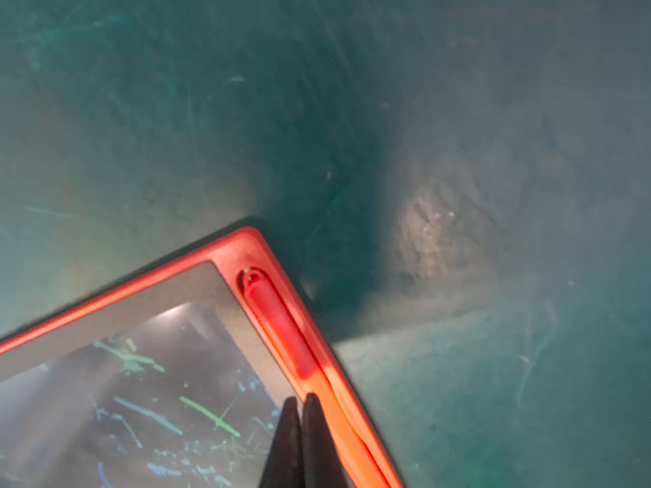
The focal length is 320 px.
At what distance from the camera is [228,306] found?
3.98 inches

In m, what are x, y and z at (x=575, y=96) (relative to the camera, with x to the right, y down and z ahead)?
(0.056, -0.031, 0.079)

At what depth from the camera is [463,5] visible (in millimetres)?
71

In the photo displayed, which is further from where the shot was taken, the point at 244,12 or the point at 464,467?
the point at 464,467

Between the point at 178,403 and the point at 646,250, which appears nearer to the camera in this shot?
the point at 646,250

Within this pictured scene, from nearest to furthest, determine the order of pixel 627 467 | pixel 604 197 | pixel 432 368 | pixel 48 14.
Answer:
1. pixel 48 14
2. pixel 604 197
3. pixel 432 368
4. pixel 627 467

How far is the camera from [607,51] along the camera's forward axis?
75 mm

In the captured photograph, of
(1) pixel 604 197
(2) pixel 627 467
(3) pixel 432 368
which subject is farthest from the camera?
(2) pixel 627 467

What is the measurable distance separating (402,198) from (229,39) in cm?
5.6

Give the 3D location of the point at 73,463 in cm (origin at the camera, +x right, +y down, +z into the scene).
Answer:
(-11.2, 9.0, 13.6)

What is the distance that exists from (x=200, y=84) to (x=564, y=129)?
8.7cm

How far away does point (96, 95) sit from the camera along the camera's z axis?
0.08m

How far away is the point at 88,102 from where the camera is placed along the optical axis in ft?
0.25

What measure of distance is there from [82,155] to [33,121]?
0.046ft

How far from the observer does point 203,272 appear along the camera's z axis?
0.10 meters

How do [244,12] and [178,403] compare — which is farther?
[178,403]

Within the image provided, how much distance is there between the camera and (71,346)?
108 mm

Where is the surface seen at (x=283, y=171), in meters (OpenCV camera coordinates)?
(-0.011, -0.018, 0.085)

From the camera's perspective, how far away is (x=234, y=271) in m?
0.10

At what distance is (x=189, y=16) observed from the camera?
0.07 meters

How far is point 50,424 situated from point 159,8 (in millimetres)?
153

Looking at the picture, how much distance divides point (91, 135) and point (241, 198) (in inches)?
1.66

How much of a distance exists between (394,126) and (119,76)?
69 millimetres
